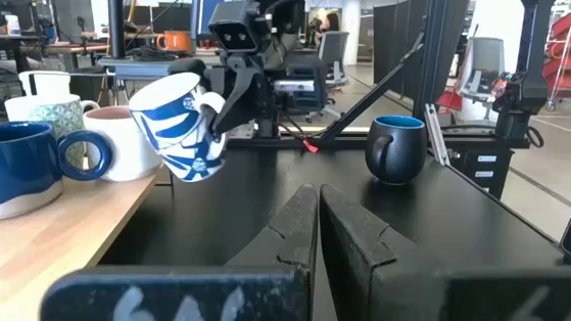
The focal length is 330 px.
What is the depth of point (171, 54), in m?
1.196
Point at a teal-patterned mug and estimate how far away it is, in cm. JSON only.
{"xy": [56, 109], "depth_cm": 43.1}
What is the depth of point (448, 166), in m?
0.661
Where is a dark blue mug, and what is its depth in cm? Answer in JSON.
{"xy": [13, 164], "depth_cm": 34.7}
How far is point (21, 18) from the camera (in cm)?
358.0
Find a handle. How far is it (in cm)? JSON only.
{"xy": [82, 136], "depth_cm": 40.7}
